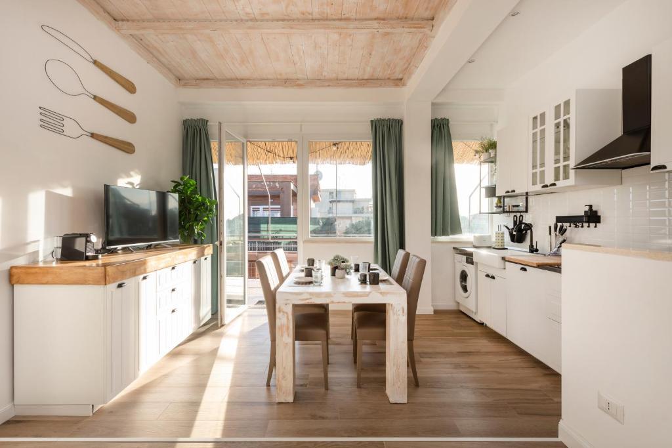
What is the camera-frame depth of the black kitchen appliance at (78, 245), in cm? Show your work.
Edge pixels: (59, 255), (98, 255)
Actual size across the line of sight ~ 27.3 cm
Size in pixels = 98 - 59 = 39 px
Focal length ~ 350 px
Distance from the camera = focal length * actual size / size in pixels = 350 * 27.3 / 39 = 245.0 cm
